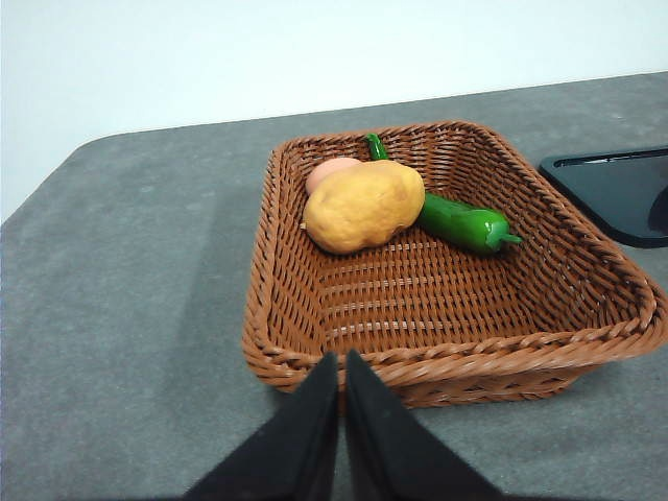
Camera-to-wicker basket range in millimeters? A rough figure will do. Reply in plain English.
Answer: 252 millimetres, roughly.
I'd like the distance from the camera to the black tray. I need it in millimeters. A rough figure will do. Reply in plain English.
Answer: Approximately 421 millimetres.
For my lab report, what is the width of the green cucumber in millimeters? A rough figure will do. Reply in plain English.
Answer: Approximately 32 millimetres.
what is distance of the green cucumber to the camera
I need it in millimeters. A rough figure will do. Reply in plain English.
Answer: The green cucumber sits about 334 millimetres away.
